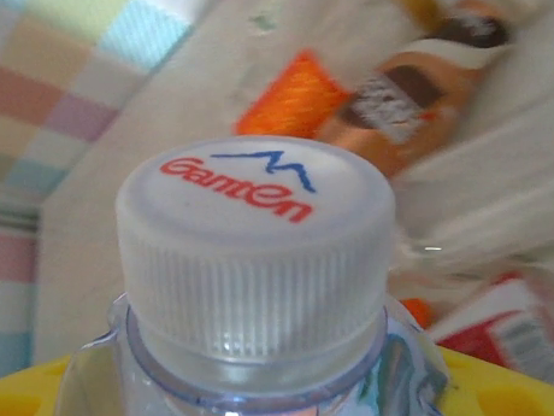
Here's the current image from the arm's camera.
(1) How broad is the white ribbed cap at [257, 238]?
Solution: 0.042 m
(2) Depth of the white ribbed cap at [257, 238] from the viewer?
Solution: 0.064 m
